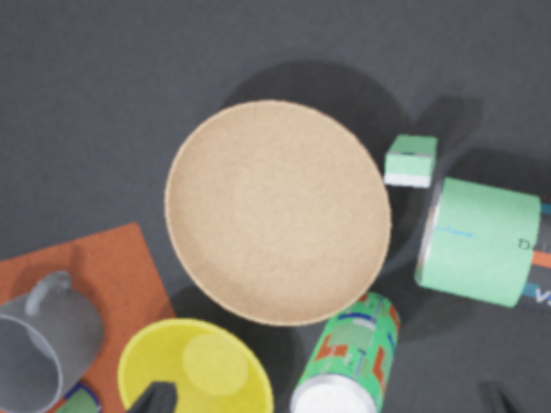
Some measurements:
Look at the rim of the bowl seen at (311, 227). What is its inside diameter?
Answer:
6 inches
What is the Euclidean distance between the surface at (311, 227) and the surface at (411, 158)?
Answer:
5 inches
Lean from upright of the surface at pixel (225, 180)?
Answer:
55 deg
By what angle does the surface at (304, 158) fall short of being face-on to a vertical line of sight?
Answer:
0 deg
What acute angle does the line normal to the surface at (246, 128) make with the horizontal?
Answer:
45 deg
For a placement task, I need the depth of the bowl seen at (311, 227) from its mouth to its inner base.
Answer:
2 inches
